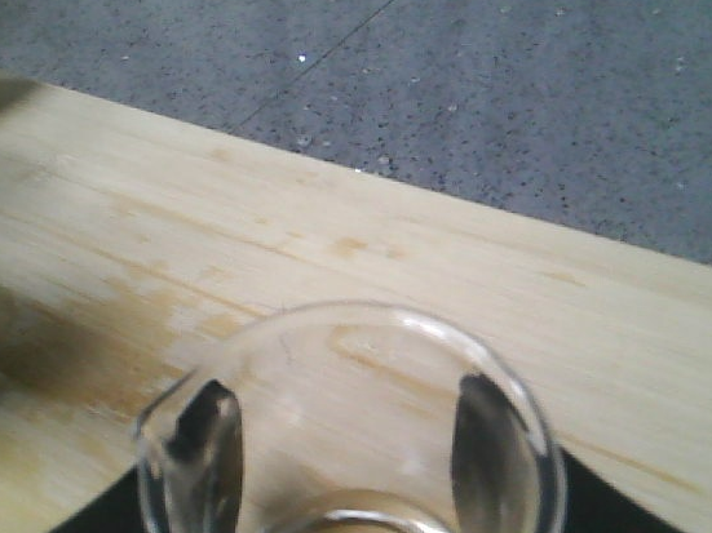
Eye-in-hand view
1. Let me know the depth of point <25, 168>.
Approximately 23.0 centimetres
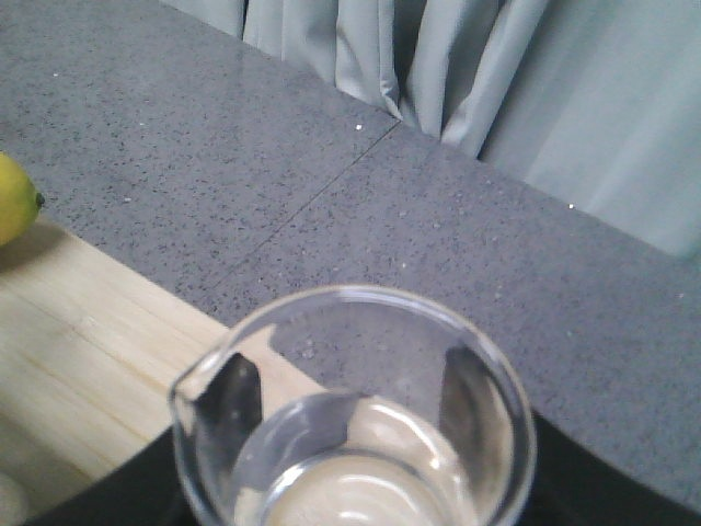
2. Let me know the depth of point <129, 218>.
Approximately 36.1 centimetres
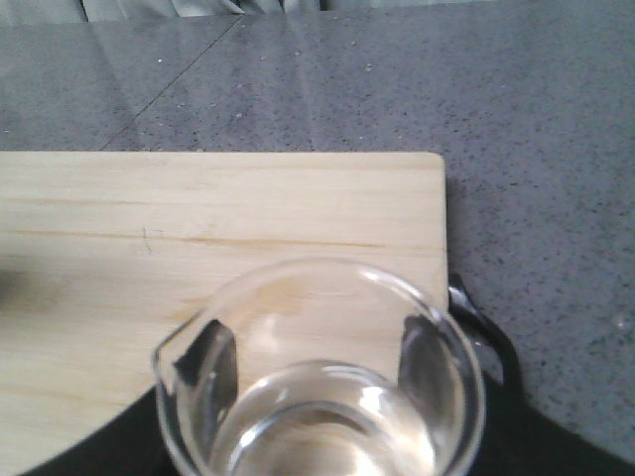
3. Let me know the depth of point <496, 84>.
Approximately 33.3 centimetres
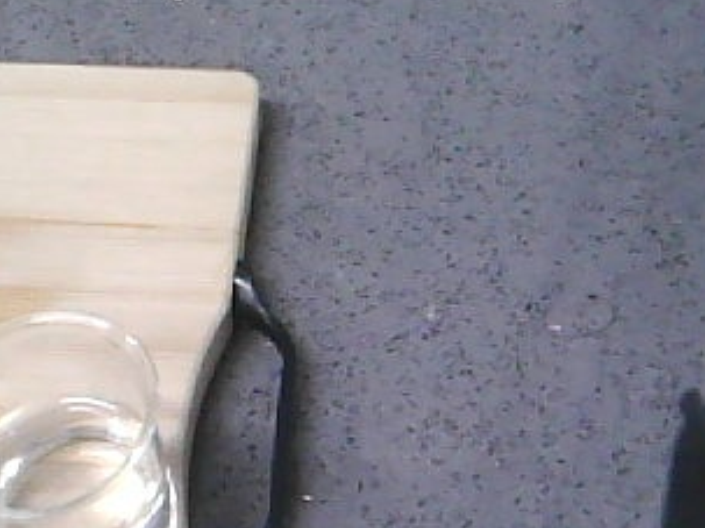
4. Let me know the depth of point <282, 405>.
Approximately 32.2 centimetres
